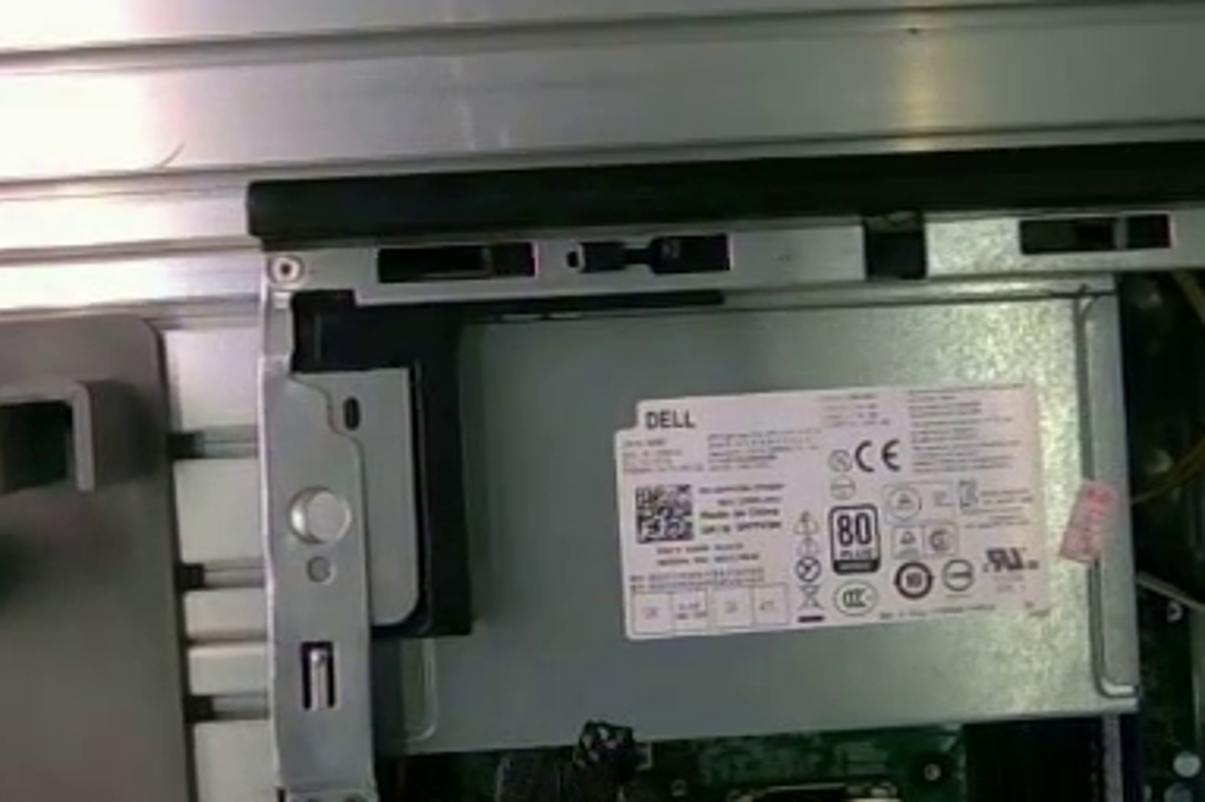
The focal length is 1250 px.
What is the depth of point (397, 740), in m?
0.217
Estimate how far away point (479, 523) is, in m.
0.220
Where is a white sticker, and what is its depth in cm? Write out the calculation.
Position in the image: (873, 504)
Endpoints: (622, 521), (1040, 496)
Apparent size = sqrt((1040 - 622)^2 + (521 - 496)^2) = 419 px
True size ≈ 7.6 cm
Depth = focal length * true size / apparent size = 1250 * 7.6 / 419 = 22.7 cm
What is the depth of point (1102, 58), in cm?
38.8
